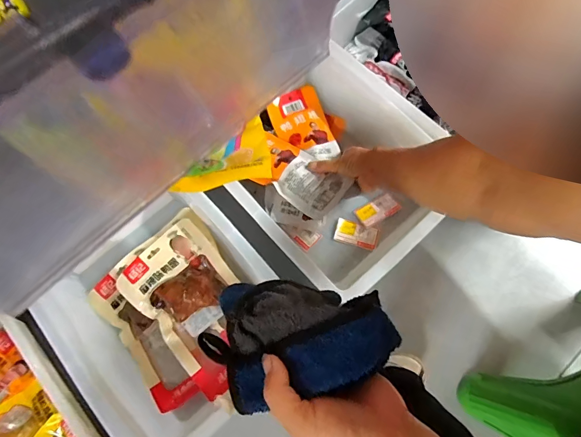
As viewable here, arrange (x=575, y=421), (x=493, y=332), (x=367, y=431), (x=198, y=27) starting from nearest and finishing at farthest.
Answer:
(x=367, y=431), (x=575, y=421), (x=198, y=27), (x=493, y=332)

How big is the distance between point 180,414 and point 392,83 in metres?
0.639

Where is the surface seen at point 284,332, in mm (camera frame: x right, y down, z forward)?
(-4, 82, 261)

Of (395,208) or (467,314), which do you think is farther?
(467,314)

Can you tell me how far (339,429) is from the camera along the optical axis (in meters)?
0.224

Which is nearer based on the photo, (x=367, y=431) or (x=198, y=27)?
(x=367, y=431)

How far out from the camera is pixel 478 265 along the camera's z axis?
27.96 inches

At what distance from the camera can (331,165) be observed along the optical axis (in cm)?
56.1

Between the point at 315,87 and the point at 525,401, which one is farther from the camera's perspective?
the point at 315,87

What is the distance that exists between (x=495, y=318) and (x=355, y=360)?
0.581 m

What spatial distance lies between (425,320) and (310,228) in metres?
0.318

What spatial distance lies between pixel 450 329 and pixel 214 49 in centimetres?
67.8

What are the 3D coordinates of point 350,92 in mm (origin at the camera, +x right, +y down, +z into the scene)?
(98, -203, 593)

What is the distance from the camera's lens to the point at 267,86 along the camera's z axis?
68.2 cm

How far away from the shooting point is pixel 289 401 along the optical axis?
236 millimetres

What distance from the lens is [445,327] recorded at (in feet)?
2.341

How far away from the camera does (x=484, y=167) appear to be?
315mm

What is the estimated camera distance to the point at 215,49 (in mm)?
633

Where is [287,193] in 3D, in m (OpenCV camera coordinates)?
(-0.005, -0.039, 0.575)

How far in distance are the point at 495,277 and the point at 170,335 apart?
1.964 feet

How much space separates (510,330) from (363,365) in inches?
23.08

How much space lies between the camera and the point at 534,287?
0.690m

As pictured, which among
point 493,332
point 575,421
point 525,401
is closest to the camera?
point 575,421
